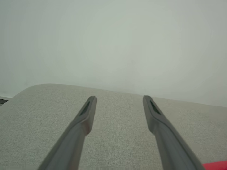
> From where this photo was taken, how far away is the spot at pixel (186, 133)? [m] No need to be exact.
It's 0.29 m away.
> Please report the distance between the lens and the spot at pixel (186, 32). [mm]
About 620 mm from the camera.
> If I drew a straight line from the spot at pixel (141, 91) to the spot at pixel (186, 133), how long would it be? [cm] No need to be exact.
Close to 48 cm.
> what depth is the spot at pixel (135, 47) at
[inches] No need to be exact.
Somewhere near 26 in.
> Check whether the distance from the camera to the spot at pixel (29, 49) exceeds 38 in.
nope
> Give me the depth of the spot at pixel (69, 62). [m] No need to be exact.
Depth: 0.68 m.
